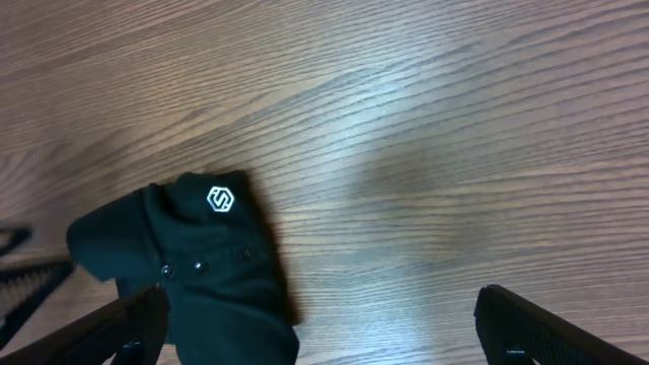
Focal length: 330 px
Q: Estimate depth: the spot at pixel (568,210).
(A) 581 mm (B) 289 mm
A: B
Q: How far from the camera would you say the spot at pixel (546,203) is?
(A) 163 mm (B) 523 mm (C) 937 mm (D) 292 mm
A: D
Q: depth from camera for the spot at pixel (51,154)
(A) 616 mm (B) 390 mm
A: B
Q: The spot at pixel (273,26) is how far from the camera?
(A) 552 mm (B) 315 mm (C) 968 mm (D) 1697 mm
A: B
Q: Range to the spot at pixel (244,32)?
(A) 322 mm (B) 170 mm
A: A
